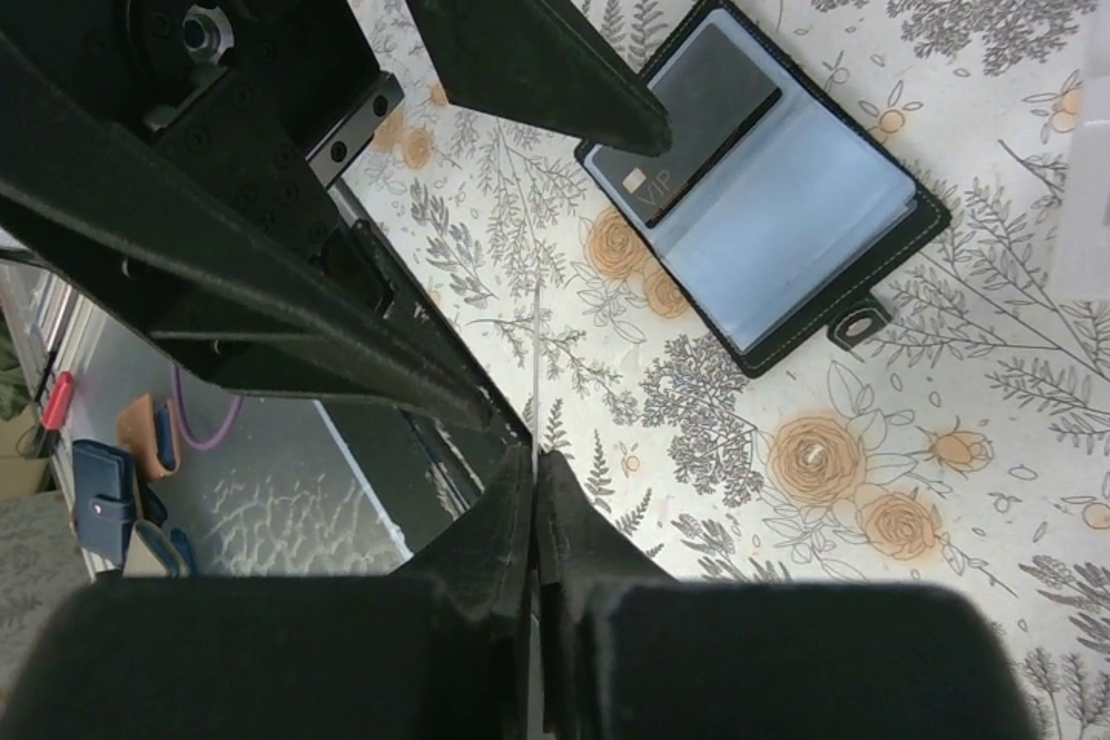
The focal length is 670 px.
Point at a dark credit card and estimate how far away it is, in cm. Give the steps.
Location: (714, 91)
Edges: (615, 190), (747, 58)
Apparent size = sqrt((747 - 615)^2 + (190 - 58)^2) = 187 px
True size: about 8.5 cm
Distance from the camera = focal length * true size / apparent size = 670 * 8.5 / 187 = 30.5 cm
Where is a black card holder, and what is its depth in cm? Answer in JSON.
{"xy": [840, 309], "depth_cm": 28.2}
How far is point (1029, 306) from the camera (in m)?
0.247
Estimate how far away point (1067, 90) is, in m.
0.241
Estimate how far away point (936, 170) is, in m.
0.265
